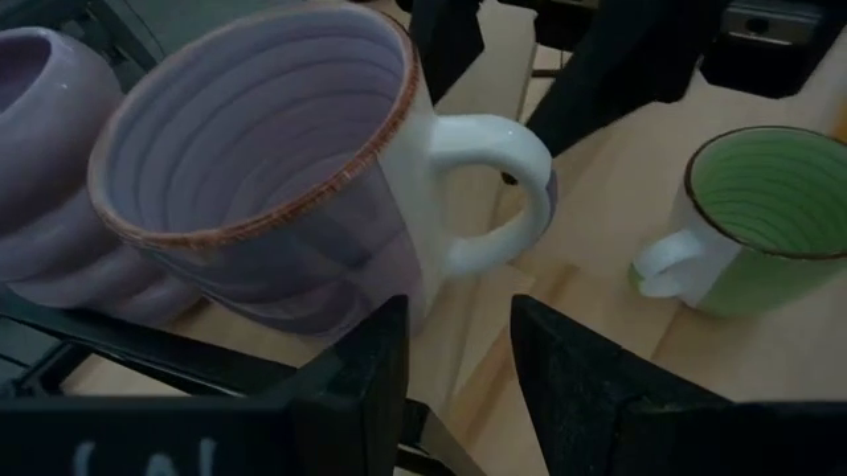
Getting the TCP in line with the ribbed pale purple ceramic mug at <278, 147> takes 6 cm left and 4 cm up.
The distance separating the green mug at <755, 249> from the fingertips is 17 cm.
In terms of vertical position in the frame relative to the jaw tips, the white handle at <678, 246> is further up.
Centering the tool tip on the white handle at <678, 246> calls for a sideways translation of 12 cm right.
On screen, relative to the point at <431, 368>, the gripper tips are higher.
